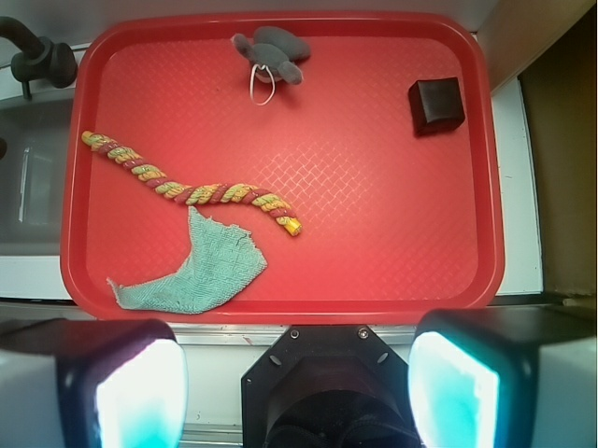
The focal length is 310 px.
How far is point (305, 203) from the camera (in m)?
0.295
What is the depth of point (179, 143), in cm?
30.2
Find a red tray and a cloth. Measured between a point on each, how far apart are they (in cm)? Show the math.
Red tray: pixel (399, 242), depth: about 29.0 cm
Cloth: pixel (225, 260), depth: about 28.3 cm
Gap in the image plane: about 16.4 cm
Depth gap = 29.0 - 28.3 = 0.7 cm
Distance = sqrt(gap in the image plane^2 + depth gap^2) = sqrt(16.4^2 + 0.7^2) = 16.4 cm
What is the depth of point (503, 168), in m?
0.303
